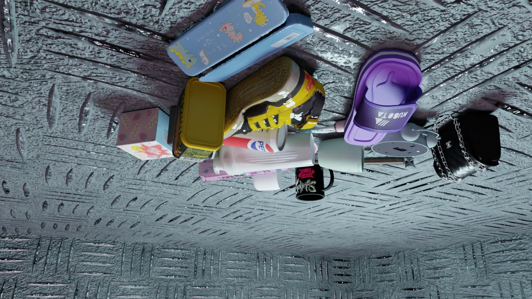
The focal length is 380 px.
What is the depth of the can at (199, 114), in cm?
70.5
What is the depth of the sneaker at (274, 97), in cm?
70.1
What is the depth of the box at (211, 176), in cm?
94.4
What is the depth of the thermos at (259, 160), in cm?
84.9
